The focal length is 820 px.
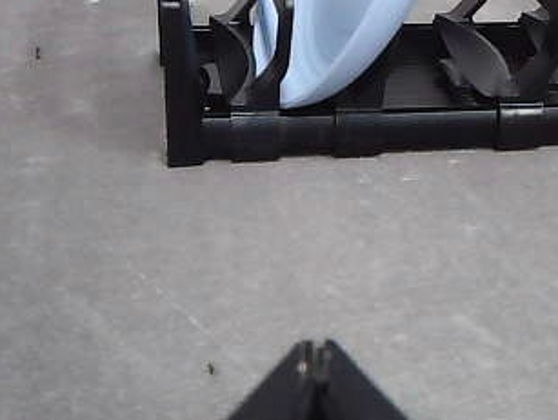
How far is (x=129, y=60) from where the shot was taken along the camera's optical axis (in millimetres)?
468

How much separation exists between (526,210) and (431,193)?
0.140 ft

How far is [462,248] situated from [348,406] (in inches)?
9.69

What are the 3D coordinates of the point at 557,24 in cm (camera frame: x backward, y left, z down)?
(-39.0, -13.3, -8.9)

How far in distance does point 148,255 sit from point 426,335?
0.113 metres

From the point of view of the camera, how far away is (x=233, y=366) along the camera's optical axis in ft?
0.928

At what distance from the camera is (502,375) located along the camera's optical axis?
0.934 feet

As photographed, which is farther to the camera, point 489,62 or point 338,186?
point 489,62

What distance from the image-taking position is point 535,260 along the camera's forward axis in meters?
0.337

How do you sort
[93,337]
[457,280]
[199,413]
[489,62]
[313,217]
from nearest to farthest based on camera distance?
[199,413], [93,337], [457,280], [313,217], [489,62]

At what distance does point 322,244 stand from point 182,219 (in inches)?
2.37

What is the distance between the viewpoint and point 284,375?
0.378 feet

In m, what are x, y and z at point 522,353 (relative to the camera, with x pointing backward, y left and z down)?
(-0.294, -0.088, 0.052)

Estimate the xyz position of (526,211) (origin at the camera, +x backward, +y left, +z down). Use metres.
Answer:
(-0.366, -0.111, 0.001)

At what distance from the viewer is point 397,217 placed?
358 millimetres

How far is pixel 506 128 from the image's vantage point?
1.325ft

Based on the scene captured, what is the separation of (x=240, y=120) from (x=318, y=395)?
0.278 m

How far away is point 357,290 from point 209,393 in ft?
0.245

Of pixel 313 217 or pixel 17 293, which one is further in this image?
pixel 313 217

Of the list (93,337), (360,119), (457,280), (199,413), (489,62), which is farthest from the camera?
(489,62)

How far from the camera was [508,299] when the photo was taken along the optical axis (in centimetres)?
31.7

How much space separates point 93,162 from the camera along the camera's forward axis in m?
0.382

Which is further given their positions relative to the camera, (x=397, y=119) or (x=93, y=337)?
(x=397, y=119)
